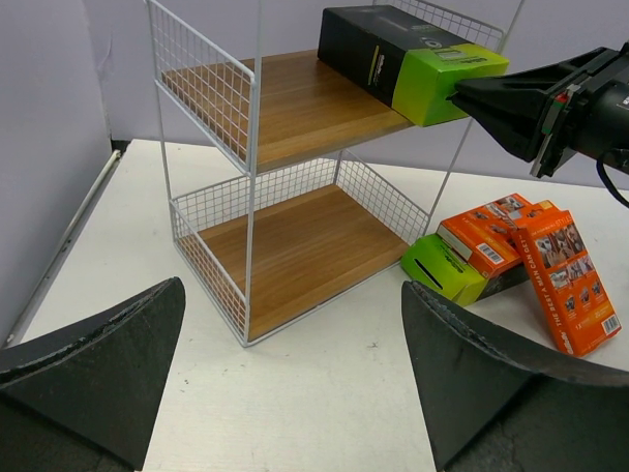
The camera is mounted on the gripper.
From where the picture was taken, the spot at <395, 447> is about 411 mm away.
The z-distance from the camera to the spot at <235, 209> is 630 mm.
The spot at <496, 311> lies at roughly 565 mm from the camera.
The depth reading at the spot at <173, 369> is 438 mm.
